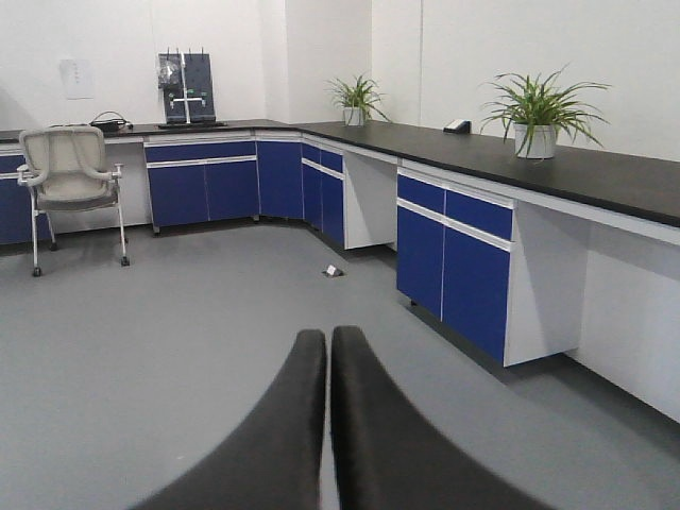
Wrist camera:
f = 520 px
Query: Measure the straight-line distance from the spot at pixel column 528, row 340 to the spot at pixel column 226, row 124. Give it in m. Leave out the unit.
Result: 2.811
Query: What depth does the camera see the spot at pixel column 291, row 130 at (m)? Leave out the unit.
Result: 3.638
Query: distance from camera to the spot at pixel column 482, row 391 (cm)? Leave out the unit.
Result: 181.9
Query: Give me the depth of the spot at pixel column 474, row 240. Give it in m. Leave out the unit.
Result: 1.884
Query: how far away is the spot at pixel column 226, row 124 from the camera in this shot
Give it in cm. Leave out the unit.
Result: 393.6
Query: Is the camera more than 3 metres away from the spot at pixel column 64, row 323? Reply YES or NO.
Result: NO
